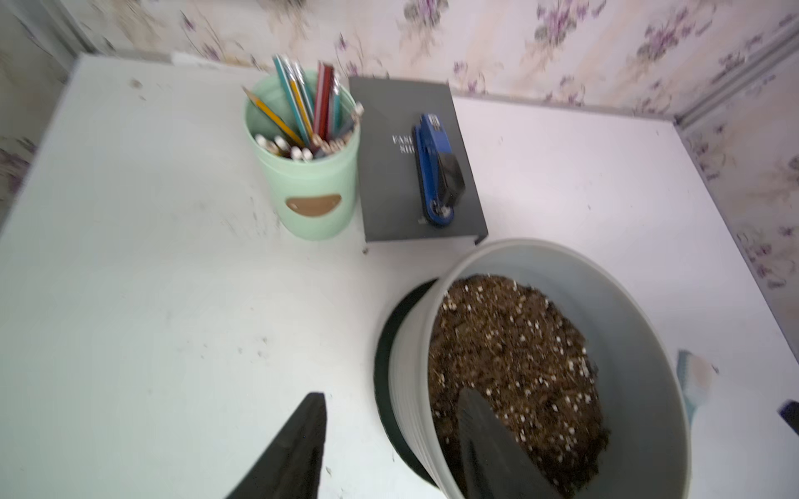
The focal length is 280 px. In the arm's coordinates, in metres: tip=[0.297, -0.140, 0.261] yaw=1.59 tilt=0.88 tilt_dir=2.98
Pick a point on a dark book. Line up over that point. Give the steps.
Dark book: at (389, 181)
Going straight down, the gripper lands at: (349, 378)
Offset right in the picture ≈ 0.038 m
Offset up in the picture ≈ 0.233 m
Picture right, in the arm's axes = (cos(yaw), sin(yaw)) = (cos(1.59), sin(1.59)) = (-0.019, 1.000)
Picture up, in the arm's axes = (-sin(yaw), cos(yaw)) = (-1.000, -0.019)
Move = offset right · picture right + offset up · picture up = 0.038 · (-0.019, 1.000) + 0.233 · (-1.000, -0.019) = (-0.234, 0.034) m
Goal = tip + move = (0.297, -0.140) + (-0.234, 0.034) = (0.063, -0.106) m
Length of the move = √((-0.234)² + 0.034²) = 0.236 m
Lined up to begin with (within 0.02 m)? 0.236 ≥ 0.02, so no
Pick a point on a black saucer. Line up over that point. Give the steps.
Black saucer: at (382, 346)
Going straight down, the gripper lands at: (349, 378)
Offset right in the picture ≈ 0.039 m
Offset up in the picture ≈ 0.034 m
Picture right, in the arm's axes = (cos(yaw), sin(yaw)) = (cos(1.59), sin(1.59)) = (-0.019, 1.000)
Picture up, in the arm's axes = (-sin(yaw), cos(yaw)) = (-1.000, -0.019)
Move = offset right · picture right + offset up · picture up = 0.039 · (-0.019, 1.000) + 0.034 · (-1.000, -0.019) = (-0.035, 0.038) m
Goal = tip + move = (0.297, -0.140) + (-0.035, 0.038) = (0.262, -0.102) m
Length of the move = √((-0.035)² + 0.038²) = 0.052 m
Lined up to begin with (within 0.02 m)? 0.052 ≥ 0.02, so no
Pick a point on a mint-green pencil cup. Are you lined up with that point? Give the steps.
Mint-green pencil cup: at (311, 191)
Going straight down, the gripper lands at: (349, 378)
Offset right in the picture ≈ -0.053 m
Offset up in the picture ≈ 0.163 m
Picture right, in the arm's axes = (cos(yaw), sin(yaw)) = (cos(1.59), sin(1.59)) = (-0.019, 1.000)
Picture up, in the arm's axes = (-sin(yaw), cos(yaw)) = (-1.000, -0.019)
Move = offset right · picture right + offset up · picture up = -0.053 · (-0.019, 1.000) + 0.163 · (-1.000, -0.019) = (-0.162, -0.056) m
Goal = tip + move = (0.297, -0.140) + (-0.162, -0.056) = (0.135, -0.196) m
Length of the move = √((-0.162)² + (-0.056)²) = 0.171 m
Lined up (within 0.02 m)? 0.171 ≥ 0.02, so no
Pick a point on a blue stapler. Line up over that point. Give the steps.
Blue stapler: at (435, 168)
Going straight down, the gripper lands at: (349, 378)
Offset right in the picture ≈ 0.092 m
Offset up in the picture ≈ 0.234 m
Picture right, in the arm's axes = (cos(yaw), sin(yaw)) = (cos(1.59), sin(1.59)) = (-0.019, 1.000)
Picture up, in the arm's axes = (-sin(yaw), cos(yaw)) = (-1.000, -0.019)
Move = offset right · picture right + offset up · picture up = 0.092 · (-0.019, 1.000) + 0.234 · (-1.000, -0.019) = (-0.236, 0.088) m
Goal = tip + move = (0.297, -0.140) + (-0.236, 0.088) = (0.061, -0.052) m
Length of the move = √((-0.236)² + 0.088²) = 0.252 m
Lined up to begin with (within 0.02 m)? 0.252 ≥ 0.02, so no
